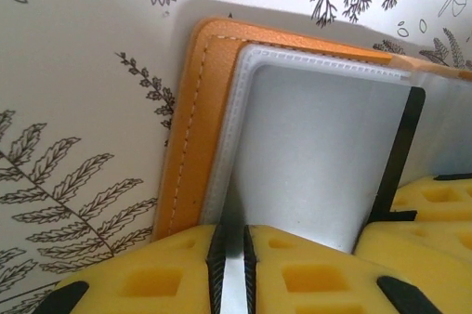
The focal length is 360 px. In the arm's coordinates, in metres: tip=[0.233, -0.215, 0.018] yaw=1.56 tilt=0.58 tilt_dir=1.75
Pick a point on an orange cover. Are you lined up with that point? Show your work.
Orange cover: pixel (196, 126)
Going straight down, the gripper lands at: (233, 240)
Gap right in the image ~ -0.007 m
Gap up in the image ~ 0.033 m
Image right, in the arm's axes = (cos(yaw), sin(yaw)) = (cos(1.56), sin(1.56)) = (0.011, 1.000)
Image up, in the arm's axes = (-sin(yaw), cos(yaw)) = (-1.000, 0.011)
Move = gap right * image right + gap up * image up = -0.007 * (0.011, 1.000) + 0.033 * (-1.000, 0.011) = (-0.033, -0.007) m
Goal = tip + move = (0.233, -0.215) + (-0.033, -0.007) = (0.200, -0.222) m
Distance to move = sqrt((-0.033)**2 + (-0.007)**2) = 0.034 m
Lined up (within 0.02 m)? 0.034 >= 0.02, so no
